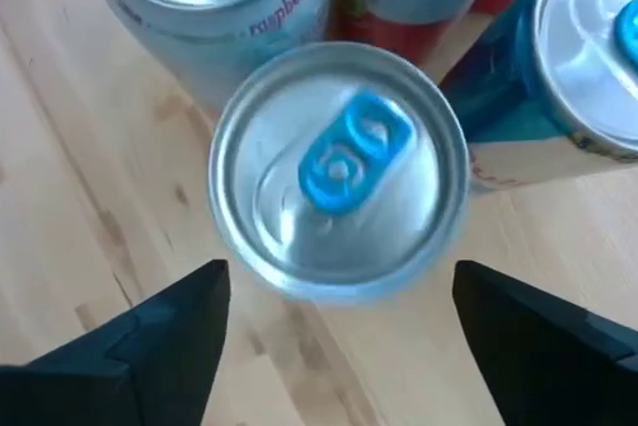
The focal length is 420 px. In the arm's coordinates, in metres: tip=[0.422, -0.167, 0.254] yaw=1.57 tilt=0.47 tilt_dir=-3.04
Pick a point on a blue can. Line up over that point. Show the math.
Blue can: pixel (582, 89)
Going straight down, the gripper lands at: (352, 284)
Gap right in the image ≈ 0.045 m
Gap up in the image ≈ 0.041 m
Image right, in the arm's axes = (cos(yaw), sin(yaw)) = (cos(1.57), sin(1.57)) = (0.001, 1.000)
Image up, in the arm's axes = (-sin(yaw), cos(yaw)) = (-1.000, 0.001)
Move = gap right × image right + gap up × image up = 0.045 × (0.001, 1.000) + 0.041 × (-1.000, 0.001) = (-0.041, 0.045) m
Goal = tip + move = (0.422, -0.167) + (-0.041, 0.045) = (0.381, -0.122) m
Distance to move = √((-0.041)² + 0.045²) = 0.061 m
Lined up before moving (within 0.02 m)? 0.061 ≥ 0.02, so no
